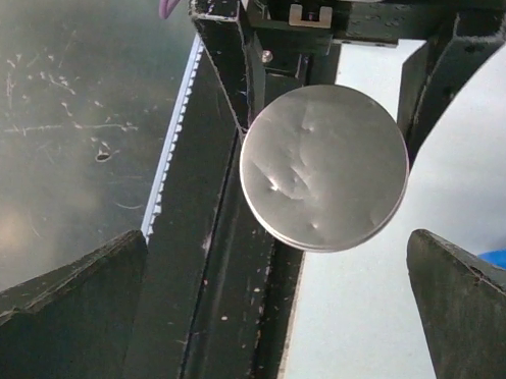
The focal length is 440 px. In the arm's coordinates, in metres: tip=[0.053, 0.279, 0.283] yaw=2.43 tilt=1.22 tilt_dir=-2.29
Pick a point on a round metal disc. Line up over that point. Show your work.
Round metal disc: pixel (322, 154)
Going straight down, the gripper lands at: (273, 302)
Gap right in the picture ≈ 0.024 m
Gap up in the picture ≈ 0.052 m
Picture right, in the arm's axes = (cos(yaw), sin(yaw)) = (cos(2.43), sin(2.43)) = (-0.757, 0.653)
Picture up, in the arm's axes = (-sin(yaw), cos(yaw)) = (-0.653, -0.757)
Move = gap right * picture right + gap up * picture up = 0.024 * (-0.757, 0.653) + 0.052 * (-0.653, -0.757) = (-0.052, -0.024) m
Goal = tip + move = (0.053, 0.279) + (-0.052, -0.024) = (0.001, 0.255) m
Length of the move = sqrt((-0.052)^2 + (-0.024)^2) = 0.057 m
Already lined up (within 0.02 m)? 0.057 >= 0.02, so no
